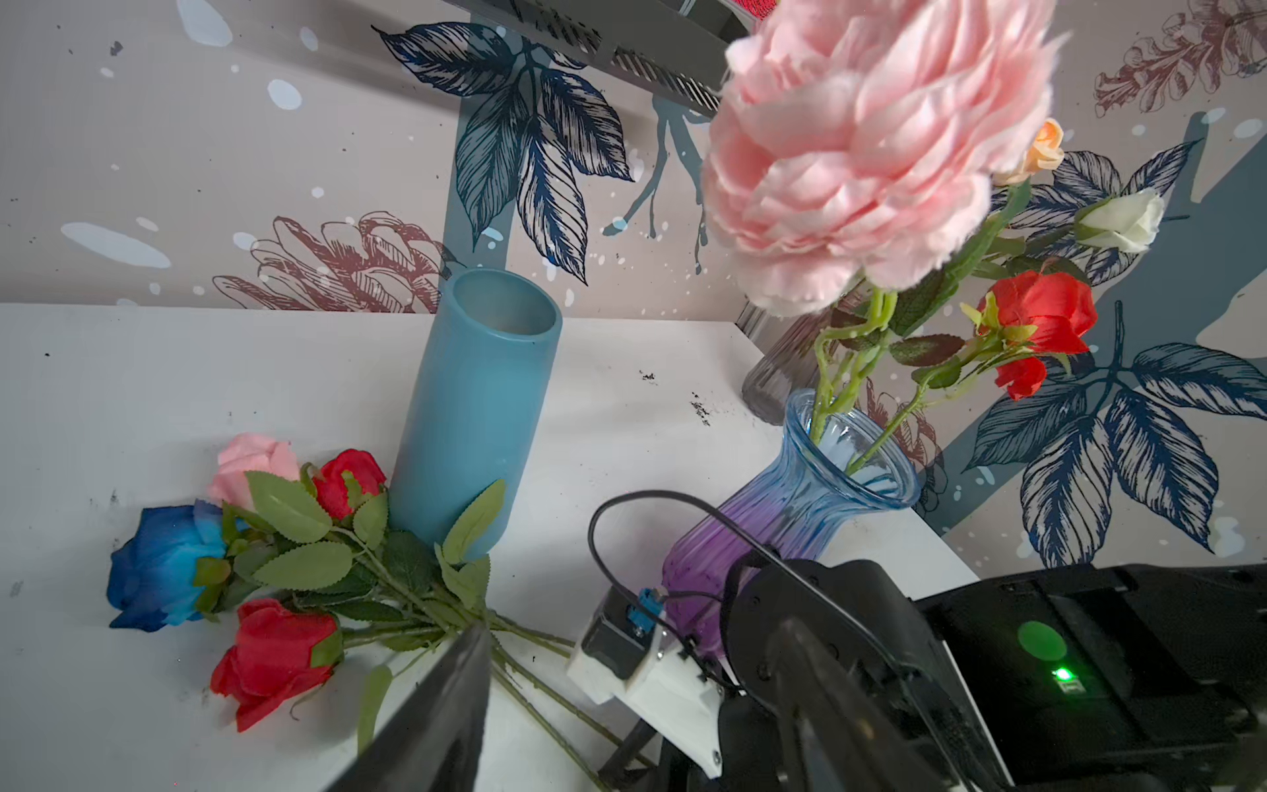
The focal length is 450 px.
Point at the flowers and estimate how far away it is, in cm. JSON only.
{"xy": [302, 548], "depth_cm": 28.5}
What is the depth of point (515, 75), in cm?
48.9
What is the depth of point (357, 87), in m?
0.426
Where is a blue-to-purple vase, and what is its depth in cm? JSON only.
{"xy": [789, 507], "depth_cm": 32.0}
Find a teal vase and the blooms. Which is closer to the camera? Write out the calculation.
Teal vase: pixel (472, 411), depth ≈ 27.3 cm
Blooms: pixel (274, 652), depth ≈ 24.8 cm
Depths: 24.8 < 27.3
Closer: blooms
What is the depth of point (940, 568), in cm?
62.2
